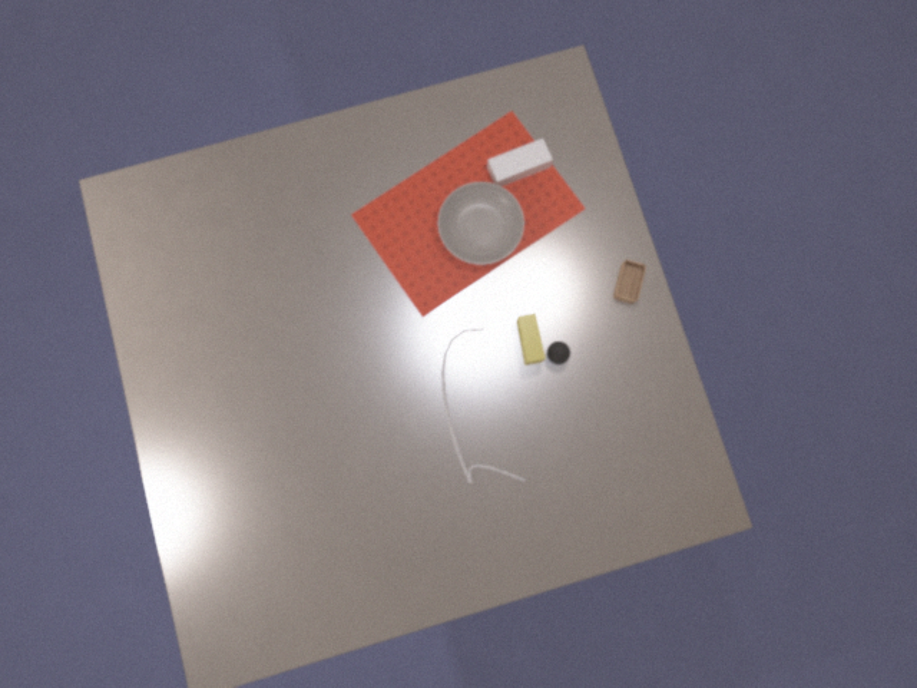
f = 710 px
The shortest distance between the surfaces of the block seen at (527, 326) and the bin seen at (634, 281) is 143 millimeters.
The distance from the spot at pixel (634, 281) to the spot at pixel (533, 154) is 280 millimeters.
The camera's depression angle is 80°.
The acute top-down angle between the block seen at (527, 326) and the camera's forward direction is 12°.
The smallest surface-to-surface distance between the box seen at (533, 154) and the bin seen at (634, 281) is 213 millimeters.
